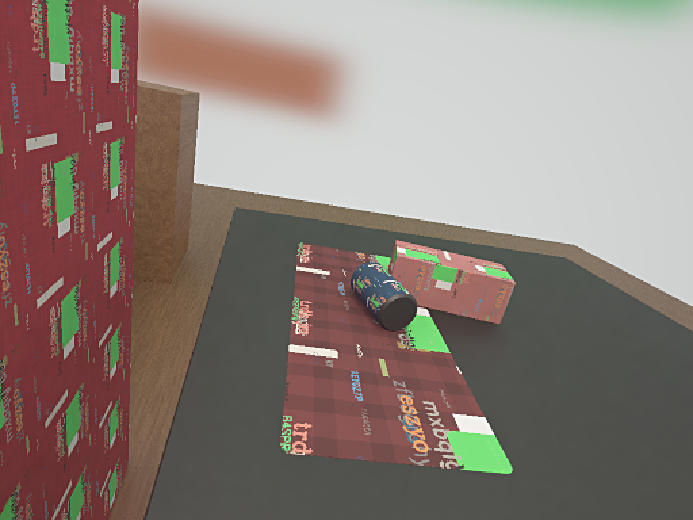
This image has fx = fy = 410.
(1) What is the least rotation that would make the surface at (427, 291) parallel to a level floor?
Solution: Approximately 90°.
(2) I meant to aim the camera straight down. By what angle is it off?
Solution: Approximately 69°.
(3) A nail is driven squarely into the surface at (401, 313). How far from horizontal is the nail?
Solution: Approximately 0°.
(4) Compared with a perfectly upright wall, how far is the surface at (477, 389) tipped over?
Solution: Approximately 89°.
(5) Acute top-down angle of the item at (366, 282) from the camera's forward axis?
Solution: Approximately 26°.
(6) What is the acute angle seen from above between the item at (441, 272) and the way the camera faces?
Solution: Approximately 89°.
